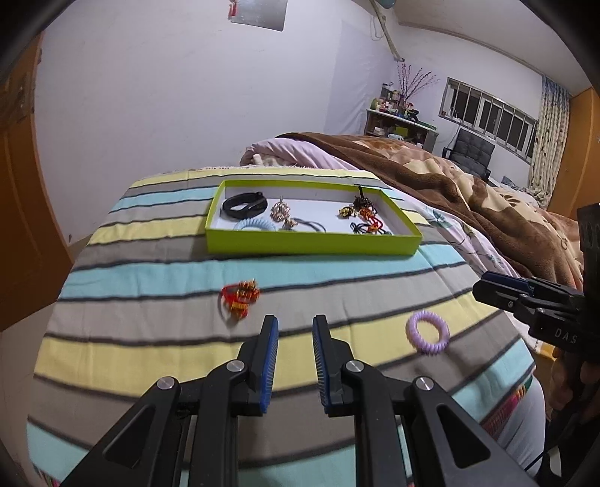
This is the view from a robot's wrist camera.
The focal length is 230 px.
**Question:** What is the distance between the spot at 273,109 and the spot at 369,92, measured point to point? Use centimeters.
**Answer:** I get 130.7 centimeters.

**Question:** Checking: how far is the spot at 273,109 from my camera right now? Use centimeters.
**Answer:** It's 134.4 centimeters away.

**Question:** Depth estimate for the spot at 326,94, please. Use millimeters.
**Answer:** The camera is 1550 millimeters from the spot at 326,94.

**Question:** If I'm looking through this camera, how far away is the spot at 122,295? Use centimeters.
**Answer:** Roughly 19.0 centimeters.

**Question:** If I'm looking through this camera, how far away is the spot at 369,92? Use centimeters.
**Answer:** The spot at 369,92 sits about 188.1 centimeters away.

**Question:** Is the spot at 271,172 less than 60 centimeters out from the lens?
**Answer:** yes

